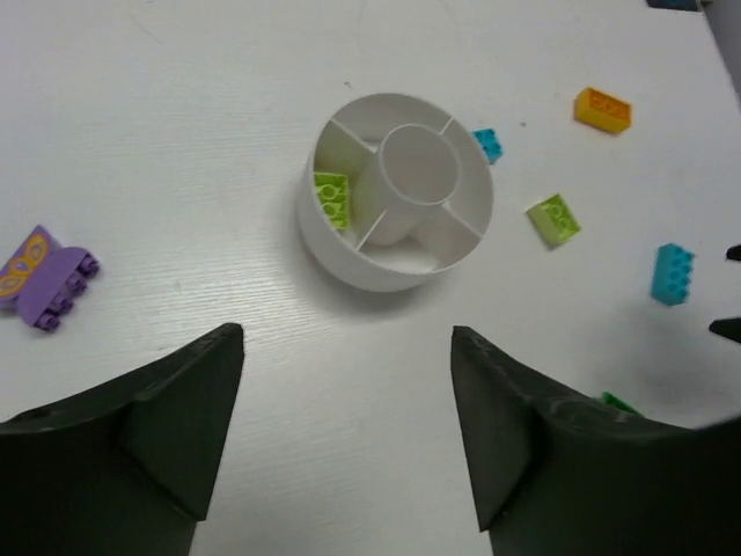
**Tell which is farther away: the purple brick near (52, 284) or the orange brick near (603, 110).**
the orange brick

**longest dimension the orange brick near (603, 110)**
around 7.4 centimeters

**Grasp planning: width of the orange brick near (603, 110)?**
around 4.0 centimeters

